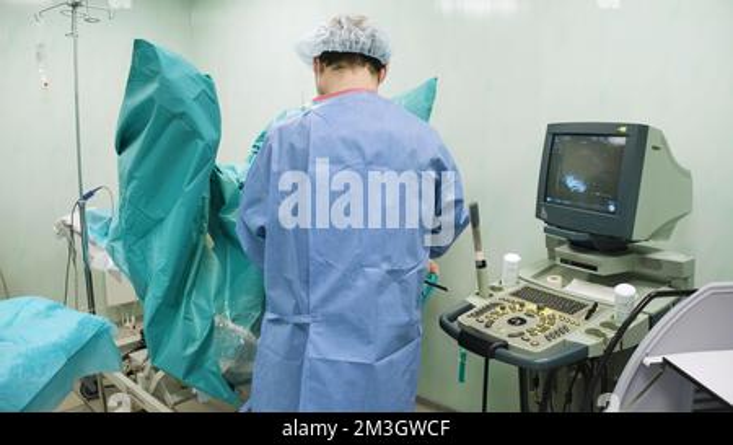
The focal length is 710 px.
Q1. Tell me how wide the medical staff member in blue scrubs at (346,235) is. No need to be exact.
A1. 0.6m

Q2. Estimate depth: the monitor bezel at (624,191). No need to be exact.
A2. 2.1m

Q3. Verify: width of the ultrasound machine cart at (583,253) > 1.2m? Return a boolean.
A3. false

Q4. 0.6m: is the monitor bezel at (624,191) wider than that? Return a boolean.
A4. false

